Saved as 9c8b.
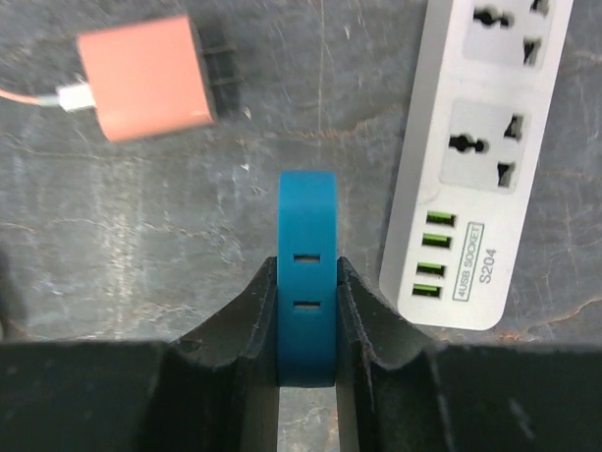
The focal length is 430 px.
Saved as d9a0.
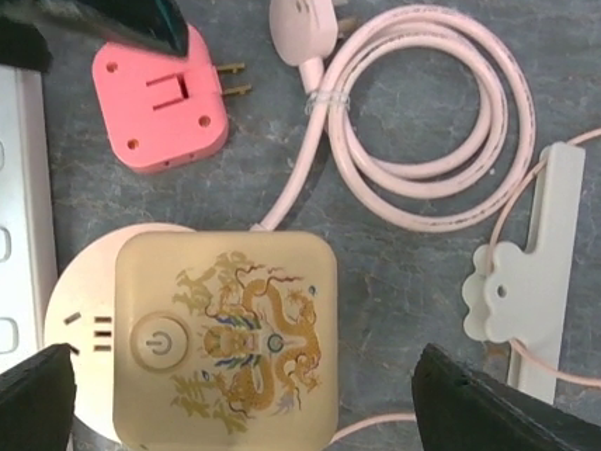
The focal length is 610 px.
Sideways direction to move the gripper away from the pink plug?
right

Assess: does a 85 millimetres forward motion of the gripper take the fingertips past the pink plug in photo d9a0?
no

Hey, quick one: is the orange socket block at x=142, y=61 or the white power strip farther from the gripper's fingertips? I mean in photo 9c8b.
the white power strip

